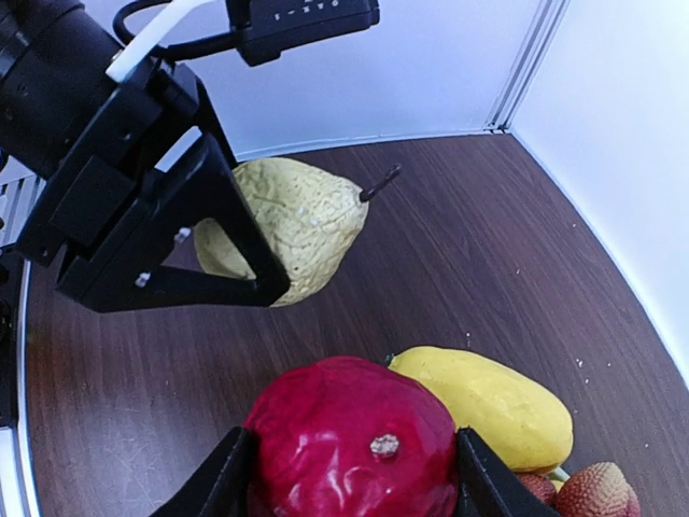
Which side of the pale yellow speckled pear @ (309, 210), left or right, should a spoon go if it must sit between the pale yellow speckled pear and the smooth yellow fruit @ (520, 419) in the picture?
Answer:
Right.
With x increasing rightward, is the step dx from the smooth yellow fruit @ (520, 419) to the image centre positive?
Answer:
No.
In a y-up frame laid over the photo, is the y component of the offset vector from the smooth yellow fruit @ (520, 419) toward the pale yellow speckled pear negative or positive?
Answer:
Positive.
